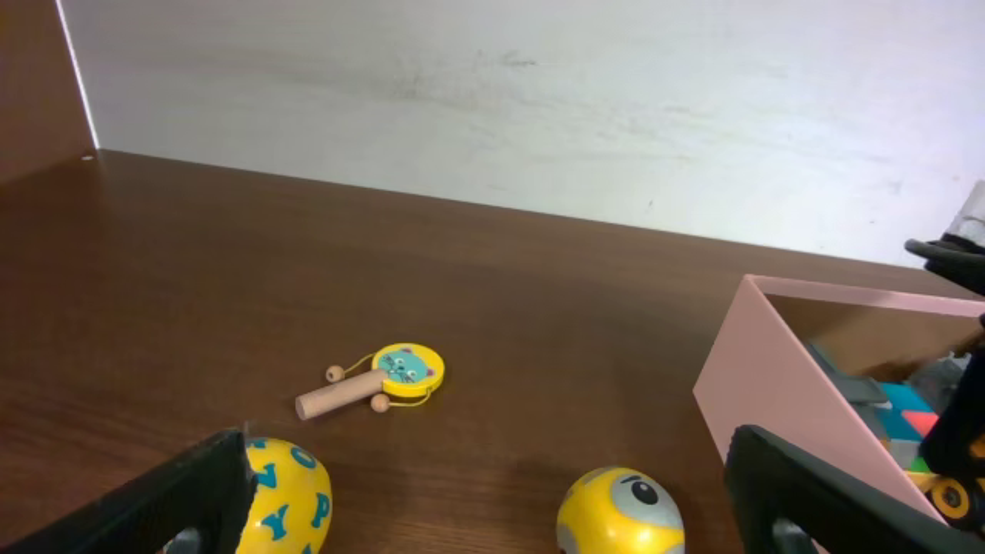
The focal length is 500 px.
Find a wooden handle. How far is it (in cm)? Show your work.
Position in the image: (336, 394)
Edges: (296, 410), (383, 379)
Size in pixels = √((383 − 296)² + (410 − 379)²) = 92 px
True size ≈ 5.5 cm
Depth = focal length × true size / size in pixels = 500 × 5.5 / 92 = 29.9 cm
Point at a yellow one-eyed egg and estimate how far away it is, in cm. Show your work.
Position in the image: (617, 514)
Edges: (559, 510), (677, 510)
Size in pixels = 677 − 559 = 118 px
True size ≈ 5.3 cm
Depth = focal length × true size / size in pixels = 500 × 5.3 / 118 = 22.5 cm
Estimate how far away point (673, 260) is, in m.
0.559
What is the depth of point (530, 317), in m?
0.433
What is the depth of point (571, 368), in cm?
38.1
